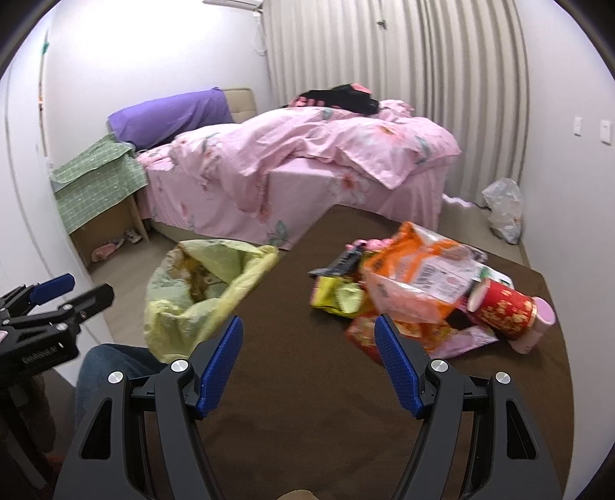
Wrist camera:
Give the pixel coordinates of a yellow wrapper.
x=337, y=300
So how far away from us is the surface at x=308, y=339 in this picture? Report lengths in centimeters.
It's 25.6 centimeters away.
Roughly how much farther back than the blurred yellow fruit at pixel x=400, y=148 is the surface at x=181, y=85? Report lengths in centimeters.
I'd need a view that shows the blurred yellow fruit, and this one doesn't.
Is the separation between the surface at x=467, y=211 and the camera under 80 centimeters? (yes/no)
No
please estimate depth for the red paper cup
Report lengths in centimeters.
Depth: 21.4 centimeters.
At which pixel can you see a white plastic bag, and how far away, in centimeters?
x=503, y=207, 122.0 centimeters
Can you see a pink quilt? (yes/no)
Yes
